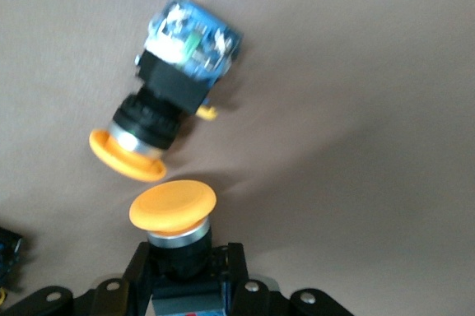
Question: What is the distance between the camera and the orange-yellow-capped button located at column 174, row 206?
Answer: The distance from the camera to the orange-yellow-capped button located at column 174, row 206 is 14.2 centimeters.

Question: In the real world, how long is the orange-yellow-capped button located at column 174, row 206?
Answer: The estimate for the length of the orange-yellow-capped button located at column 174, row 206 is 3.9 centimeters.

